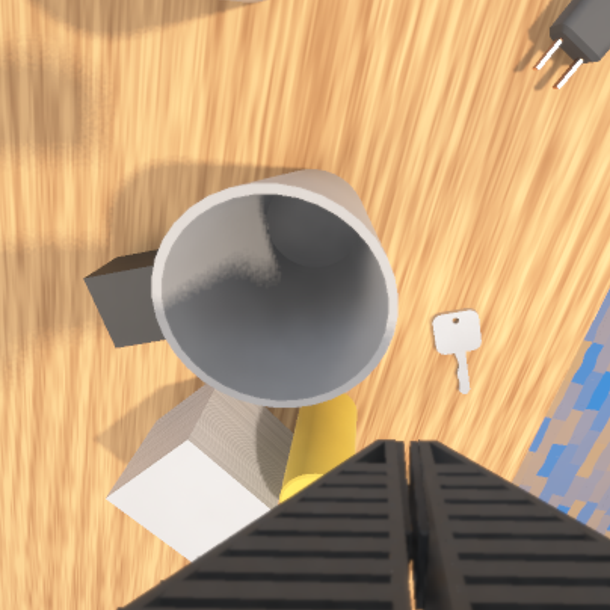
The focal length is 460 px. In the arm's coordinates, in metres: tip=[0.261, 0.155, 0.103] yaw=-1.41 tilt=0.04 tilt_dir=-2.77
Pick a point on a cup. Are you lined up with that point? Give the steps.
Cup: pixel (277, 290)
Spot straight below the gripper: (392, 330)
Gap right in the picture ≈ -0.052 m
Gap up in the picture ≈ -0.016 m (measured parallel to the ground, though from here the point appears above the landing spot)
Picture right, in the arm's axes = (cos(yaw), sin(yaw)) = (cos(-1.41), sin(-1.41)) = (0.160, -0.987)
Picture up, in the arm's axes = (-sin(yaw), cos(yaw)) = (0.987, 0.160)
Move = gap right · picture right + gap up · picture up = -0.052 · (0.160, -0.987) + (-0.016) · (0.987, 0.160) = (-0.024, 0.049) m
New position = tip + move = (0.261, 0.155) + (-0.024, 0.049) = (0.237, 0.204) m
Length of the move = √((-0.024)² + 0.049²) = 0.055 m
Lined up (within 0.02 m)? 0.055 ≥ 0.02, so no
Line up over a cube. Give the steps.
Cube: pixel (204, 471)
Spot straight below the gripper: (392, 330)
Gap right in the picture ≈ -0.090 m
Gap up in the picture ≈ -0.103 m
Picture right, in the arm's axes = (cos(yaw), sin(yaw)) = (cos(-1.41), sin(-1.41)) = (0.160, -0.987)
Picture up, in the arm's axes = (-sin(yaw), cos(yaw)) = (0.987, 0.160)
Move = gap right · picture right + gap up · picture up = -0.090 · (0.160, -0.987) + (-0.103) · (0.987, 0.160) = (-0.116, 0.072) m
New position = tip + move = (0.261, 0.155) + (-0.116, 0.072) = (0.145, 0.227) m
Length of the move = √((-0.116)² + 0.072²) = 0.137 m
Lined up to begin with (within 0.02 m)? 0.137 ≥ 0.02, so no
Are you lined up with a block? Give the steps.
Block: pixel (127, 299)
Spot straight below the gripper: (392, 330)
Gap right in the picture ≈ -0.126 m
Gap up in the picture ≈ -0.023 m (measured parallel to the ground, though from here the point appears above the landing spot)
Picture right, in the arm's axes = (cos(yaw), sin(yaw)) = (cos(-1.41), sin(-1.41)) = (0.160, -0.987)
Picture up, in the arm's axes = (-sin(yaw), cos(yaw)) = (0.987, 0.160)
Move = gap right · picture right + gap up · picture up = -0.126 · (0.160, -0.987) + (-0.023) · (0.987, 0.160) = (-0.043, 0.121) m
New position = tip + move = (0.261, 0.155) + (-0.043, 0.121) = (0.218, 0.276) m
Length of the move = √((-0.043)² + 0.121²) = 0.128 m
Lined up (within 0.02 m)? 0.128 ≥ 0.02, so no
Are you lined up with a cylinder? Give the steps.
Cylinder: pixel (319, 443)
Spot straight below the gripper: (392, 330)
Gap right in the picture ≈ -0.034 m
Gap up in the picture ≈ -0.096 m
Picture right, in the arm's axes = (cos(yaw), sin(yaw)) = (cos(-1.41), sin(-1.41)) = (0.160, -0.987)
Picture up, in the arm's axes = (-sin(yaw), cos(yaw)) = (0.987, 0.160)
Move = gap right · picture right + gap up · picture up = -0.034 · (0.160, -0.987) + (-0.096) · (0.987, 0.160) = (-0.100, 0.018) m
New position = tip + move = (0.261, 0.155) + (-0.100, 0.018) = (0.161, 0.173) m
Length of the move = √((-0.100)² + 0.018²) = 0.102 m
Lined up (within 0.02 m)? 0.102 ≥ 0.02, so no
